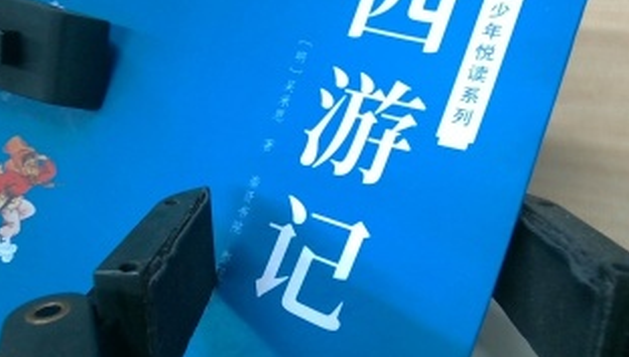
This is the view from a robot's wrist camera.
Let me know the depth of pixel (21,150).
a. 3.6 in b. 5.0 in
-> b.
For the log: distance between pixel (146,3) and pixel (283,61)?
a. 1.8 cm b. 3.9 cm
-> b.
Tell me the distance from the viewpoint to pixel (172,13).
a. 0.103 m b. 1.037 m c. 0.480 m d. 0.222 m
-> a.
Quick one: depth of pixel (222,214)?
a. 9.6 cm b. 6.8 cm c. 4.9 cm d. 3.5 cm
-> a.
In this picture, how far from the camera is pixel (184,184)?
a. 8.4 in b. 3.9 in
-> b.
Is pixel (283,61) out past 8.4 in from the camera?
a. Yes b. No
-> b.
